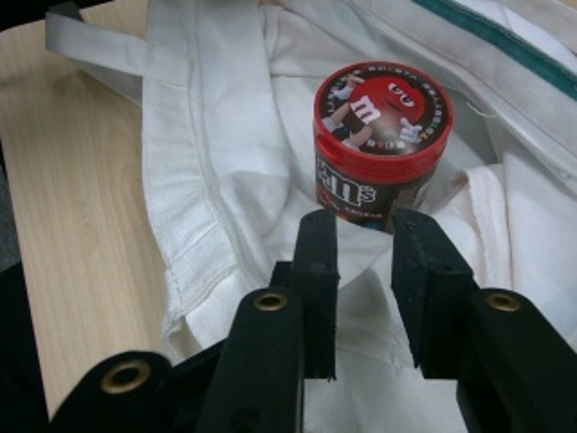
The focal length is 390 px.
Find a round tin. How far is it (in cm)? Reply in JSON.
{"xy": [383, 112], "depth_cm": 17.5}
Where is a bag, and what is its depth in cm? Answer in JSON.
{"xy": [558, 193], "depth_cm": 18.9}
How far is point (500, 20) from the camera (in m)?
0.24
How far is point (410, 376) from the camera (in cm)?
16.1
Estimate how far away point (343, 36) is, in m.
0.27
